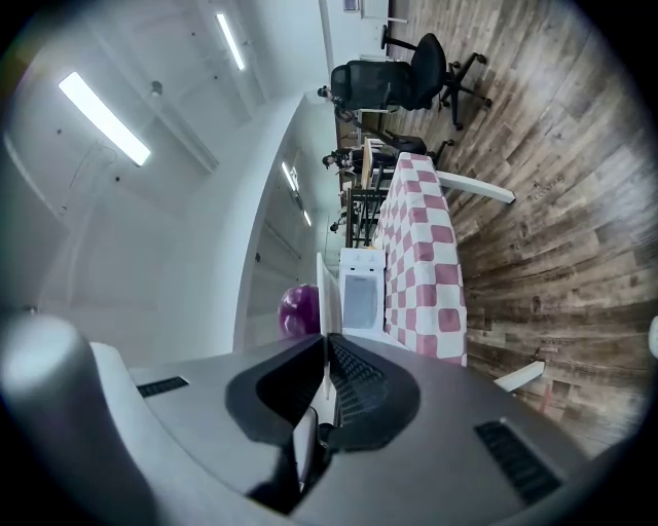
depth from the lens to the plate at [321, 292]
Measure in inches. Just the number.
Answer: 4.2
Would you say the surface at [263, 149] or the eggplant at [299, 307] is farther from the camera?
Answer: surface at [263, 149]
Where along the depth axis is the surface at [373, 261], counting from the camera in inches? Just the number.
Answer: 31.4
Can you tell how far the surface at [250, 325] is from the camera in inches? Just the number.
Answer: 129.3
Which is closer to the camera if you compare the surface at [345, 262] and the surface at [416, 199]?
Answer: surface at [416, 199]
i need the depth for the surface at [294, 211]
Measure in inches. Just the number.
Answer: 207.6
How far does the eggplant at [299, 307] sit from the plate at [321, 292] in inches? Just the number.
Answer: 0.9
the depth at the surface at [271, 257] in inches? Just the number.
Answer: 163.2
